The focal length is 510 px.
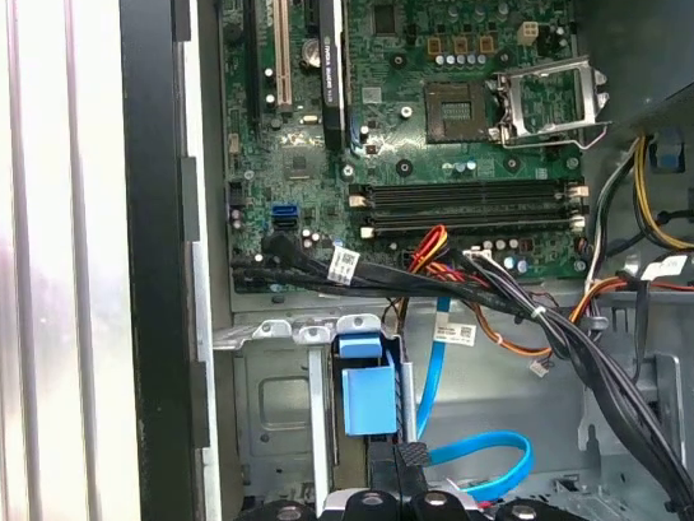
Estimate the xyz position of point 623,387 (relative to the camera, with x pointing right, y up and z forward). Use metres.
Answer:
(0.142, -0.066, 0.253)

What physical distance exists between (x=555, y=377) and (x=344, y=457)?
21.6 centimetres

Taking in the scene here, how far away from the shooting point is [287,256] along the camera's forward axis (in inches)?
11.28

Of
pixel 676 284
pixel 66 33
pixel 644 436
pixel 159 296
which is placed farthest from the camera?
pixel 66 33

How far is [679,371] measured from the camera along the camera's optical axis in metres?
0.254

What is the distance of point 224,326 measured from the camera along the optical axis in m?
0.316

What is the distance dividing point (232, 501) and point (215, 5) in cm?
31.8

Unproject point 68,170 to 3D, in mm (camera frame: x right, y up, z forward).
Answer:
(-194, 63, 357)

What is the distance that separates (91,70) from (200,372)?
27.8 centimetres

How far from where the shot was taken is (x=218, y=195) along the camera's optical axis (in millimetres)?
321

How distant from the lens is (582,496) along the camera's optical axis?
332 mm

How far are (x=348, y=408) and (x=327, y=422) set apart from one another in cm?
1.2

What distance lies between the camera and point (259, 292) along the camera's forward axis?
338mm

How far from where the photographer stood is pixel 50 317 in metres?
0.352

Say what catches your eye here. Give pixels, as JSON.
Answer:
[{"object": "flat blue disk wire", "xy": [501, 438]}]

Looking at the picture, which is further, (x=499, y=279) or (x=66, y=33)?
(x=66, y=33)

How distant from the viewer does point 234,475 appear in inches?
12.30

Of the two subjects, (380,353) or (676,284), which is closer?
(380,353)
